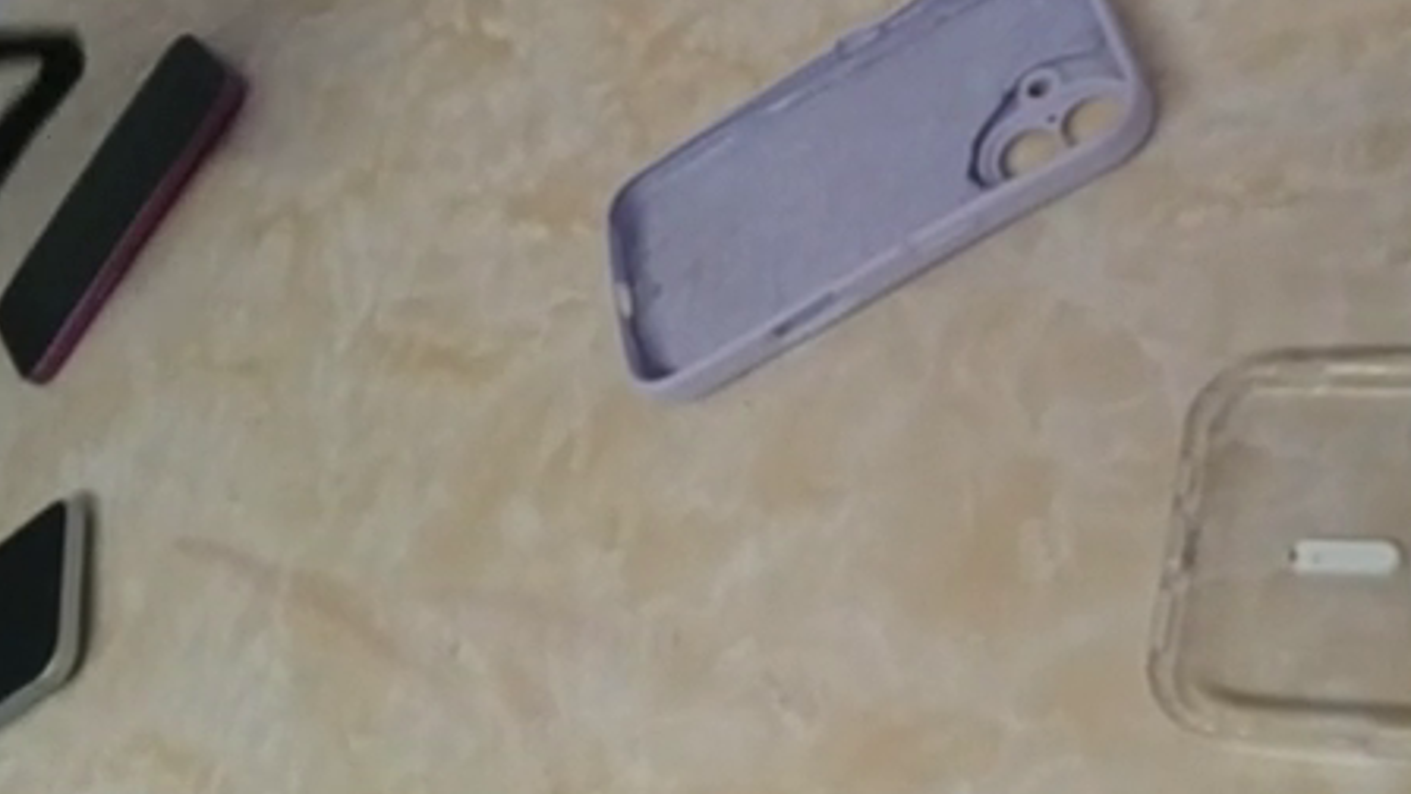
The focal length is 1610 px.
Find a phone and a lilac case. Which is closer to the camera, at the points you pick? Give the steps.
Phone: pixel (20, 600), depth: about 50.0 cm
Lilac case: pixel (886, 155), depth: about 40.8 cm
Depths: 40.8 < 50.0
Closer: lilac case
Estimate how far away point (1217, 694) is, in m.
0.303
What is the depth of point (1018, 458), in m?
0.351
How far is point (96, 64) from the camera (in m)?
0.684
